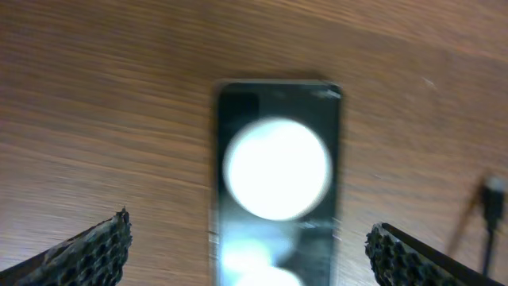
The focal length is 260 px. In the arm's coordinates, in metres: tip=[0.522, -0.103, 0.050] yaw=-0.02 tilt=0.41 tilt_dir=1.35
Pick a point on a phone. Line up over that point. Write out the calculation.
Phone: at (278, 126)
Where the gripper would land: (244, 196)
Gap right in the picture ≈ 0.019 m
Gap up in the picture ≈ 0.040 m
Picture right, in the arm's axes = (cos(yaw), sin(yaw)) = (cos(-0.02), sin(-0.02)) = (1.000, -0.020)
Picture up, in the arm's axes = (-sin(yaw), cos(yaw)) = (0.020, 1.000)
Move = gap right * picture right + gap up * picture up = 0.019 * (1.000, -0.020) + 0.040 * (0.020, 1.000) = (0.020, 0.040) m
Target = tip + move = (0.522, -0.103) + (0.020, 0.040) = (0.542, -0.063) m
Length of the move = sqrt(0.020^2 + 0.040^2) = 0.045 m
Lined up before moving (within 0.02 m)? 0.045 >= 0.02, so no
